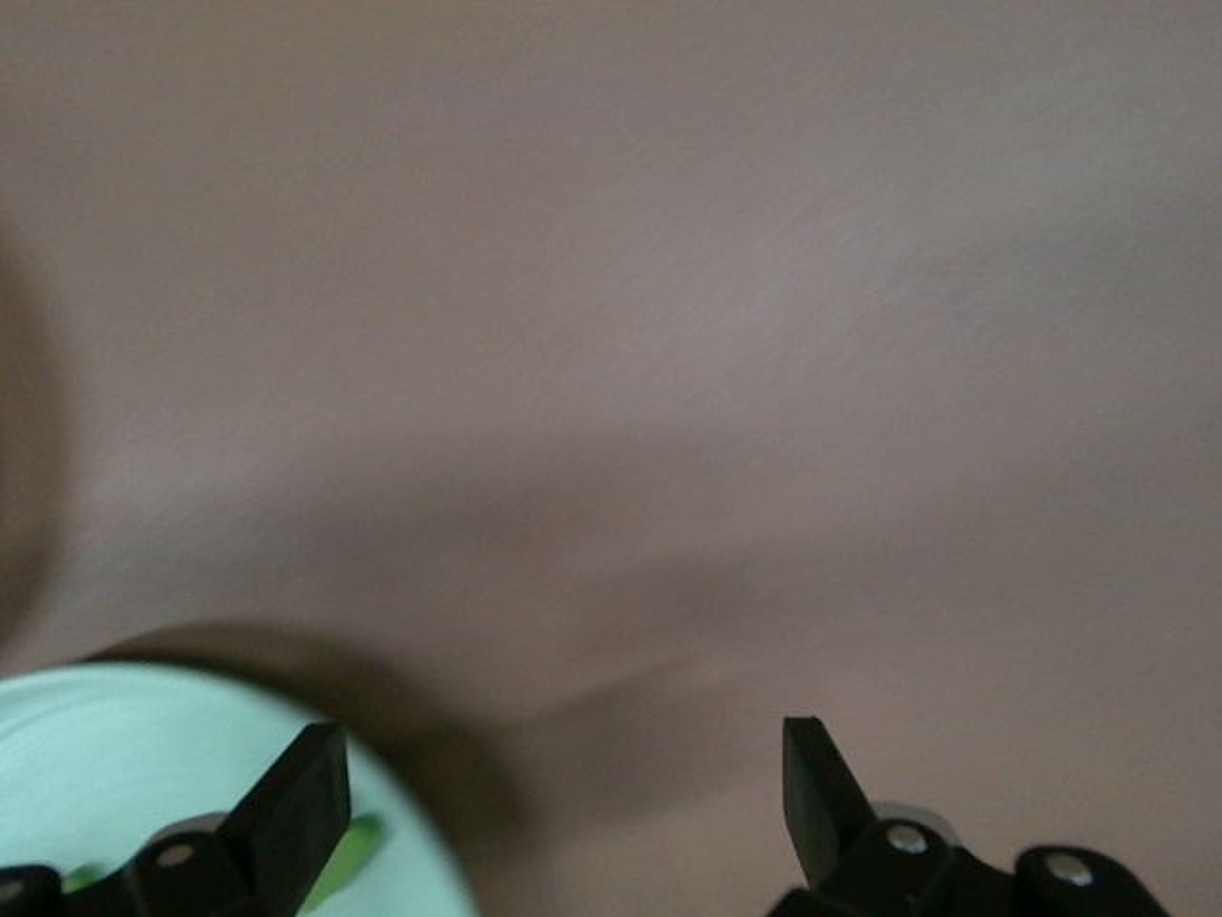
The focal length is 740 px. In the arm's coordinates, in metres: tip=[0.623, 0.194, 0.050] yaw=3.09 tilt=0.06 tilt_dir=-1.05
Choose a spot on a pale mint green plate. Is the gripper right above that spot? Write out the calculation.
Pale mint green plate: pixel (134, 765)
Where the gripper would land: (583, 648)
Gap right in the picture ≈ -0.134 m
Gap up in the picture ≈ -0.034 m
Picture right, in the arm's axes = (cos(yaw), sin(yaw)) = (cos(3.09), sin(3.09)) = (-0.999, 0.052)
Picture up, in the arm's axes = (-sin(yaw), cos(yaw)) = (-0.052, -0.999)
Move = gap right × picture right + gap up × picture up = -0.134 × (-0.999, 0.052) + (-0.034) × (-0.052, -0.999) = (0.136, 0.027) m
Goal = tip + move = (0.623, 0.194) + (0.136, 0.027) = (0.759, 0.221) m
Length of the move = √(0.136² + 0.027²) = 0.139 m
Lined up (within 0.02 m)? 0.139 ≥ 0.02, so no
